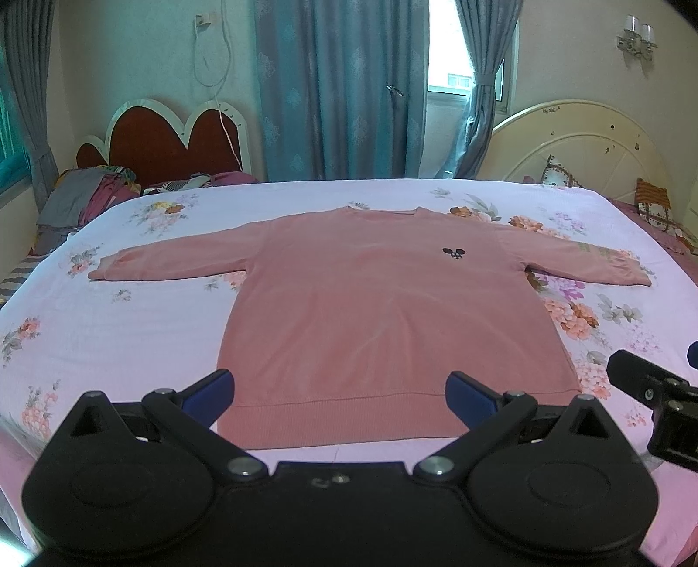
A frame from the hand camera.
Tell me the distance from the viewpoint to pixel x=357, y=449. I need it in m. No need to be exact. 0.31m
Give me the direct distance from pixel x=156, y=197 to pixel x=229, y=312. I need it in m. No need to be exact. 0.70m
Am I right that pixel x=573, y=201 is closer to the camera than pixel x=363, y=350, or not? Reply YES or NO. NO
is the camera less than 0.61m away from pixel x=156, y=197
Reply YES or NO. NO
